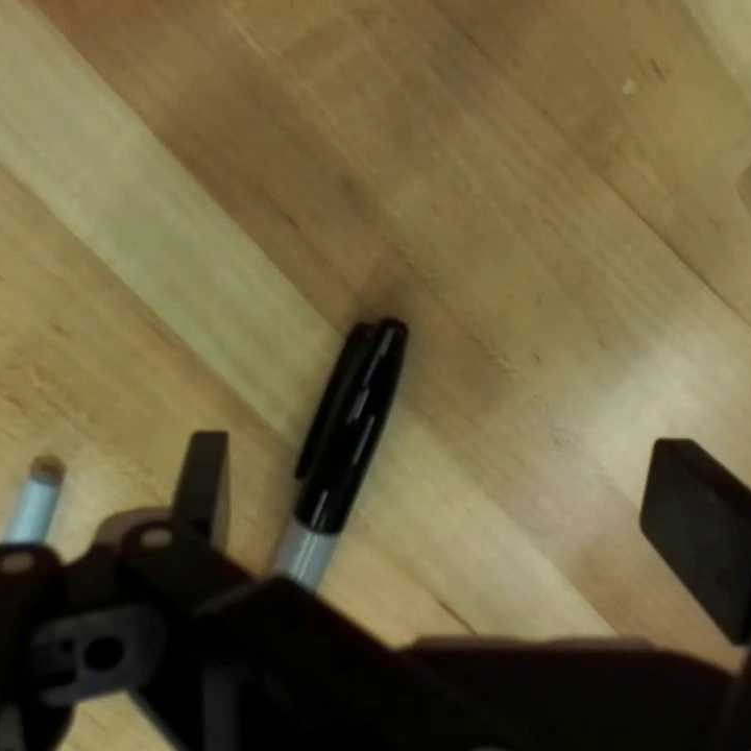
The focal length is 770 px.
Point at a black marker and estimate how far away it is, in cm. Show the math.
Pixel: (348, 429)
Edges: (306, 437), (371, 462)
Size in pixels = √((371 - 306)² + (462 - 437)²) = 70 px
Real size ≈ 1.6 cm
Distance = focal length · real size / size in pixels = 770 · 1.6 / 70 = 17.6 cm
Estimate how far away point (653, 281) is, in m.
0.185
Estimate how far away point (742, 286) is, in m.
0.189
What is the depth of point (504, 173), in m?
0.173
